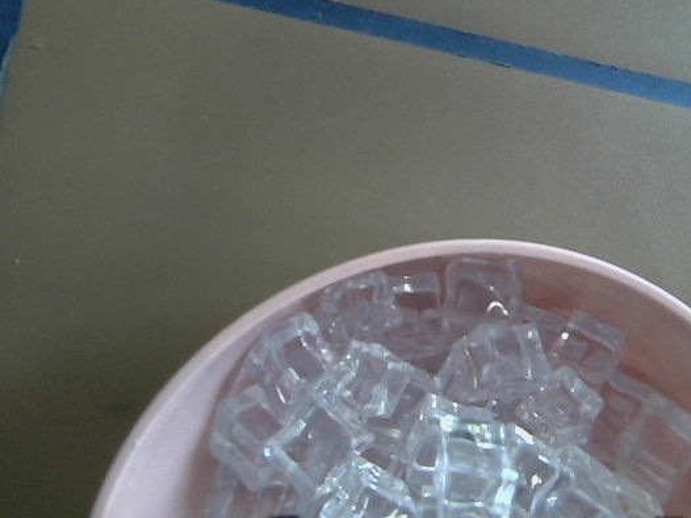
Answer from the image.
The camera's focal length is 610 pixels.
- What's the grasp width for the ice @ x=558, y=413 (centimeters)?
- 2.4 cm.
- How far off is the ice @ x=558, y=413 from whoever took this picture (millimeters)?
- 204 mm.
